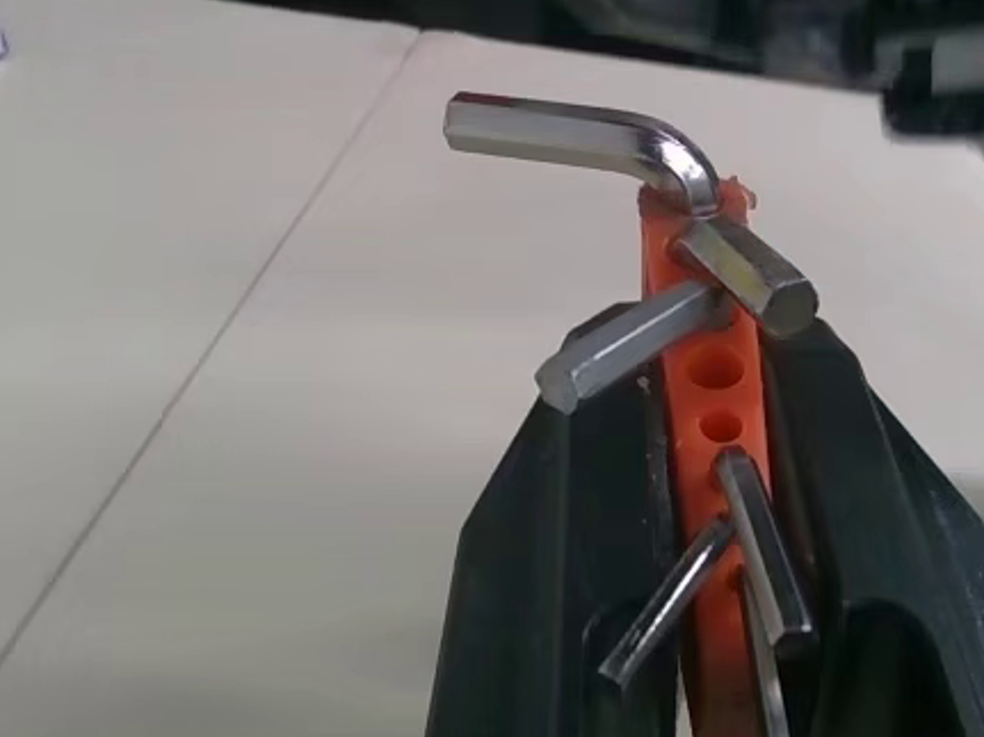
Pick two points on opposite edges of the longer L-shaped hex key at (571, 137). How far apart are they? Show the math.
Actual size ≈ 2.8 cm
Opposite edges: (446, 105), (715, 176)
Apparent size = √((715 - 446)² + (176 - 105)²) = 278 px
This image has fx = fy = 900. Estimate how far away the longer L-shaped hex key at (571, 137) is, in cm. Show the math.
Distance from the camera = focal length · actual size / apparent size = 900 · 2.8 / 278 = 9.1 cm
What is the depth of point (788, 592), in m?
0.06
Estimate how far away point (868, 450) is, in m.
0.07
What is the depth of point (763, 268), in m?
0.07
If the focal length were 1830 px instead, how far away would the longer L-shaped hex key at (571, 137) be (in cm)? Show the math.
Distance from the camera = focal length · actual size / apparent size = 1830 · 2.8 / 278 = 18.4 cm
